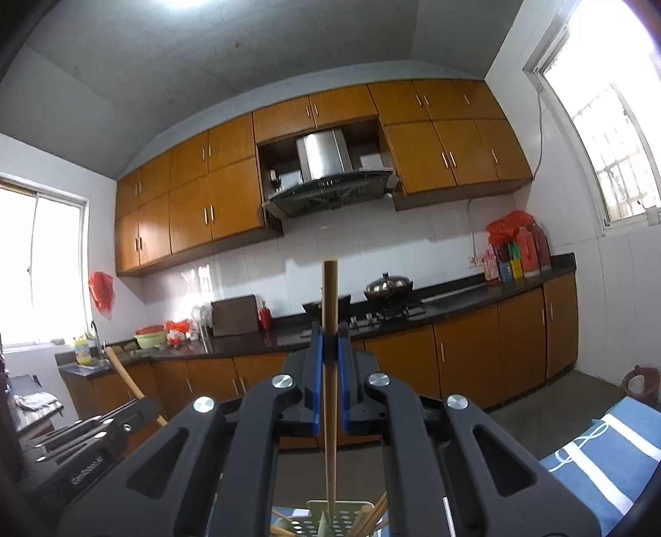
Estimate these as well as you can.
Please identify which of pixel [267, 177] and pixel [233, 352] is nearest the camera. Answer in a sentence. Out of pixel [267, 177] and pixel [233, 352], closest to the camera is pixel [233, 352].
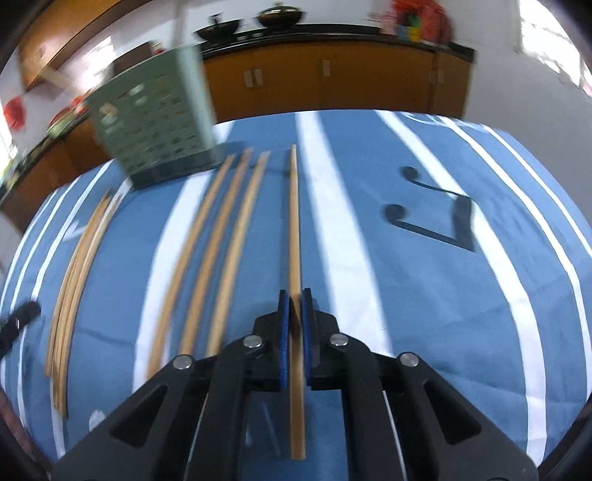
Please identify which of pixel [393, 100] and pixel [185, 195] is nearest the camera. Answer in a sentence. Out of pixel [393, 100] and pixel [185, 195], closest to the camera is pixel [185, 195].
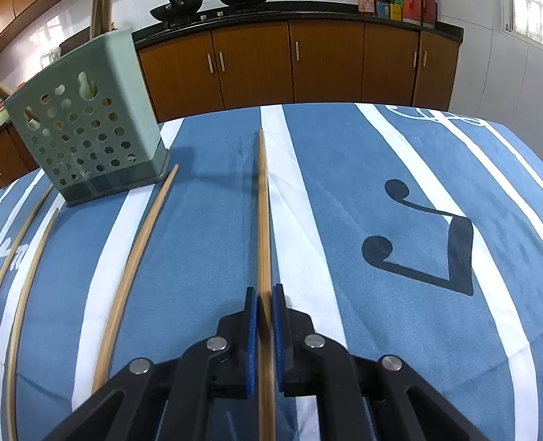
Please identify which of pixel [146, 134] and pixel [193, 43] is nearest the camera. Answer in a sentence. Out of pixel [146, 134] and pixel [193, 43], closest to the camera is pixel [146, 134].
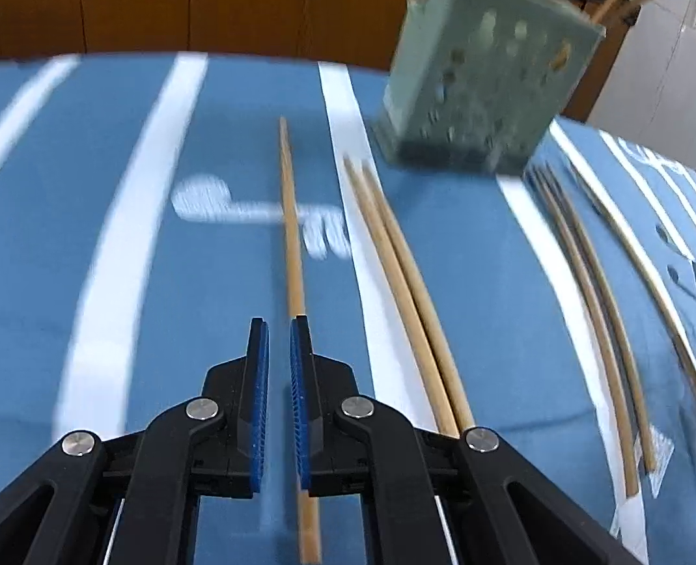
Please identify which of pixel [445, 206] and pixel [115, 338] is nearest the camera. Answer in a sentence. Out of pixel [445, 206] and pixel [115, 338], closest to the camera is pixel [115, 338].
